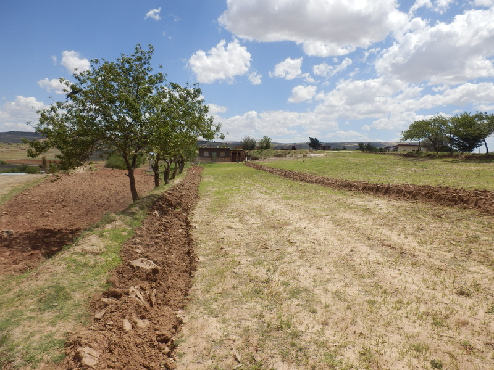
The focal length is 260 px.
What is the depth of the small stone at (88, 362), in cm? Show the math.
Opposite edges: (80, 360), (97, 362)
Real size ≈ 27.6 cm
Apparent size = sqrt((97 - 80)^2 + (362 - 360)^2) = 17 px
Depth = focal length * real size / apparent size = 260 * 27.6 / 17 = 422.1 cm
